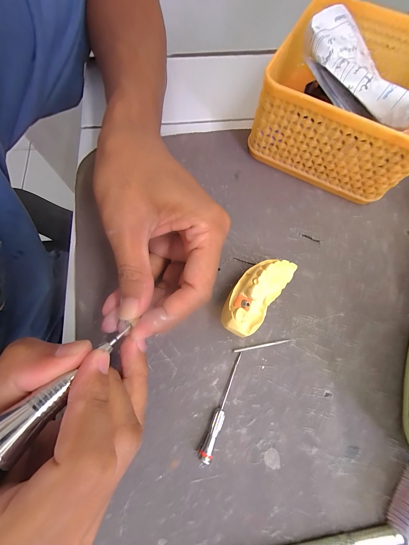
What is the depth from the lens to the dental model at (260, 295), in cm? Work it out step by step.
Edges: (286, 260), (235, 335)
Actual size across the view ≈ 6.5 cm
Apparent size = √((286 − 235)² + (335 − 260)²) = 91 px
Focal length ≈ 220 px
Depth = focal length × actual size / apparent size = 220 × 6.5 / 91 = 15.7 cm
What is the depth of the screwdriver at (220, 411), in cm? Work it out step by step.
Edges: (239, 352), (203, 464)
Actual size across the view ≈ 7.8 cm
Apparent size = √((239 − 203)² + (464 − 352)²) = 118 px
Depth = focal length × actual size / apparent size = 220 × 7.8 / 118 = 14.5 cm
